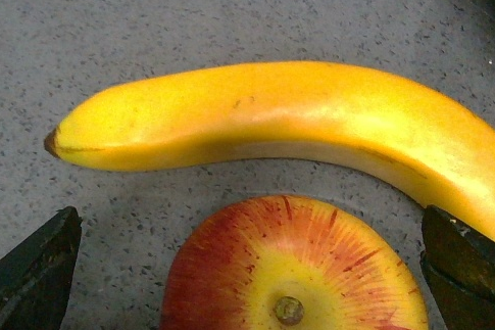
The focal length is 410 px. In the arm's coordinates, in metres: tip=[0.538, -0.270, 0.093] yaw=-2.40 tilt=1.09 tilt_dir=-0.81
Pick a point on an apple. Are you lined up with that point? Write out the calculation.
Apple: at (295, 290)
Where the gripper would land, going straight down: (243, 217)
Error right in the picture ≈ 0.011 m
Error up in the picture ≈ -0.017 m
Picture right, in the arm's axes = (cos(yaw), sin(yaw)) = (cos(-2.40), sin(-2.40)) = (-0.737, -0.675)
Picture up, in the arm's axes = (-sin(yaw), cos(yaw)) = (0.675, -0.737)
Move = error right × picture right + error up × picture up = 0.011 × (-0.737, -0.675) + (-0.017) × (0.675, -0.737) = (-0.020, 0.005) m
Target = tip + move = (0.538, -0.270) + (-0.020, 0.005) = (0.518, -0.265) m
Distance to move = √((-0.020)² + 0.005²) = 0.021 m
Lined up (within 0.02 m)? 0.021 ≥ 0.02, so no
